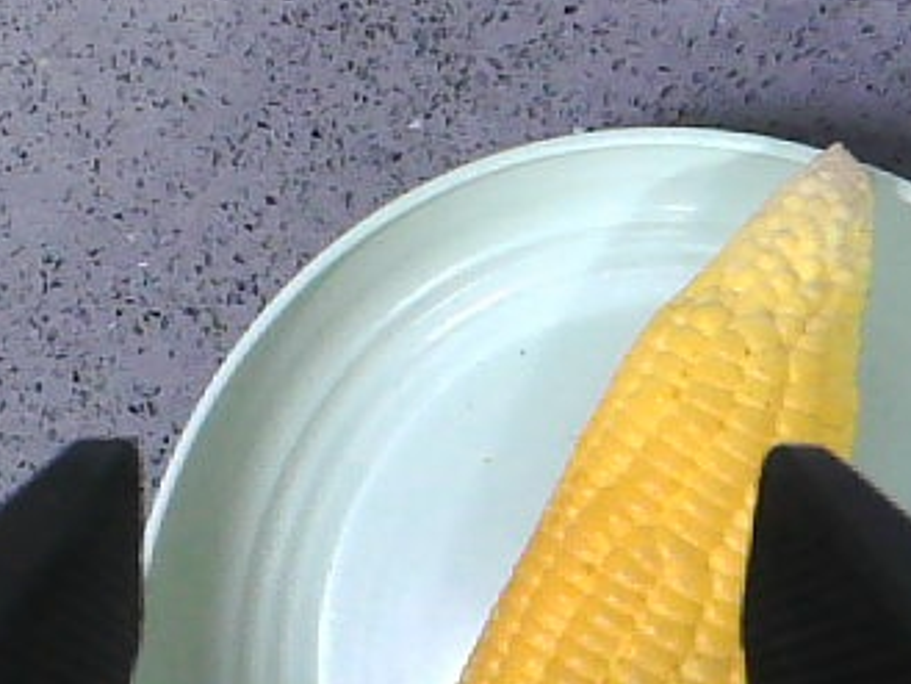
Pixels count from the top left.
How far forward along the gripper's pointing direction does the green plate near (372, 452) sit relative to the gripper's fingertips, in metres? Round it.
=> Roughly 0.13 m.
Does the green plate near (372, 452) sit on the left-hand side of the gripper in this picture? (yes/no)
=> Yes.
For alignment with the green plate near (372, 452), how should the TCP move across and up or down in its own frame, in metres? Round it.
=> Left by 0.01 m and down by 0.07 m.
